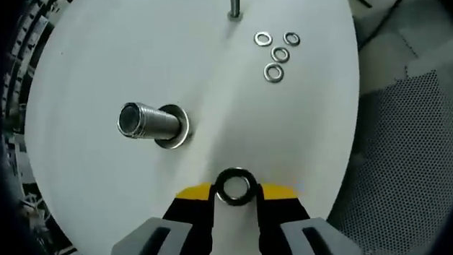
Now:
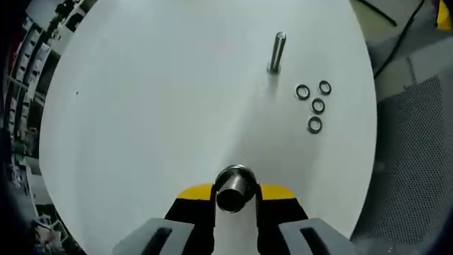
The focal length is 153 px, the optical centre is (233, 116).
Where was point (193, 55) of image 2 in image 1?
[162, 8]
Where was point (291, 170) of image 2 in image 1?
[239, 120]
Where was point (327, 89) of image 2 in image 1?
[294, 41]
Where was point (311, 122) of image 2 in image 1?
[270, 69]
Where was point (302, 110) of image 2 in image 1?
[261, 56]
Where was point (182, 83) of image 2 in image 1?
[146, 30]
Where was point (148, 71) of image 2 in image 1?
[122, 24]
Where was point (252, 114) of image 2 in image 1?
[202, 55]
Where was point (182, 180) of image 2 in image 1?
hidden
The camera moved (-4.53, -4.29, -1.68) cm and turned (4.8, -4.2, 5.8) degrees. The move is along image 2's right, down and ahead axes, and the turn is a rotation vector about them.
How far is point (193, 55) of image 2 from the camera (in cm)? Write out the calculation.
Same point in image 1: (162, 8)
Lens distortion: too large to triangulate
Depth by eye ≈ 19.0 cm
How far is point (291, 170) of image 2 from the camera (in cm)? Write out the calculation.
Same point in image 1: (239, 120)
Lens distortion: too large to triangulate
Depth by eye ≈ 14.6 cm
